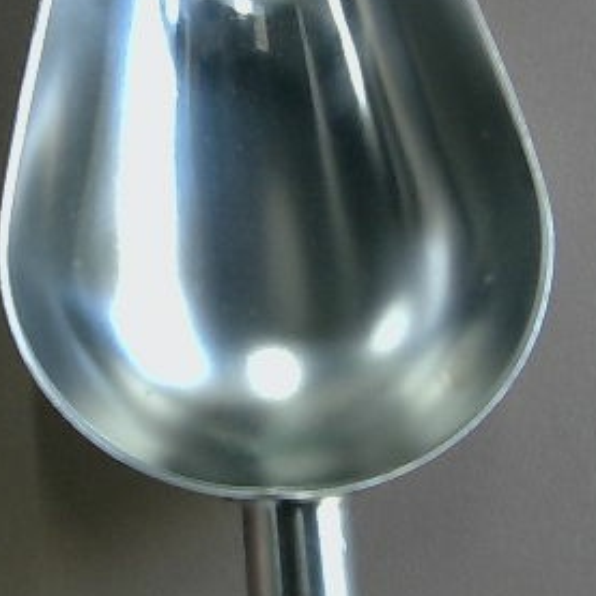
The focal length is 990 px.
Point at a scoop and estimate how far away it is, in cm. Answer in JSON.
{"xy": [341, 158], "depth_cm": 20.0}
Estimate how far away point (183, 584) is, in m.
0.205
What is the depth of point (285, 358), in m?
0.186
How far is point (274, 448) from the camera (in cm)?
17.4
